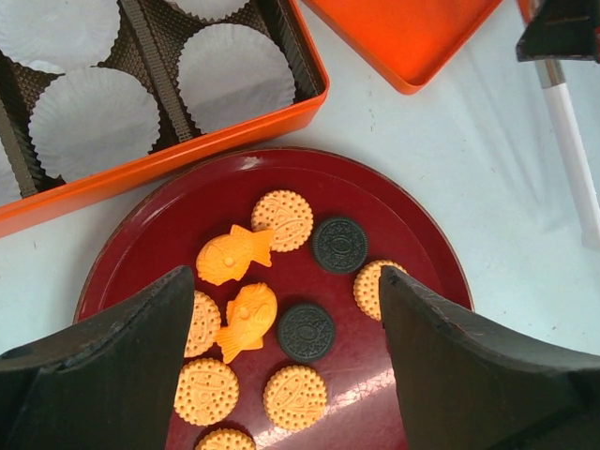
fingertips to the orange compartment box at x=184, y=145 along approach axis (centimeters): 12.4
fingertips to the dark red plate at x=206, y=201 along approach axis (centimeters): 13.2
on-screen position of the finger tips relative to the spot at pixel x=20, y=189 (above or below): below
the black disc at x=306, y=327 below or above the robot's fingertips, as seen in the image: below
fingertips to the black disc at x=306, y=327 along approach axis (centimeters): 5.4
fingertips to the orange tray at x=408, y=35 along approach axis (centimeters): 28.0
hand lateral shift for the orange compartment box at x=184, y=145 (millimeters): 66 left
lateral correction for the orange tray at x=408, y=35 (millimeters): 109 right
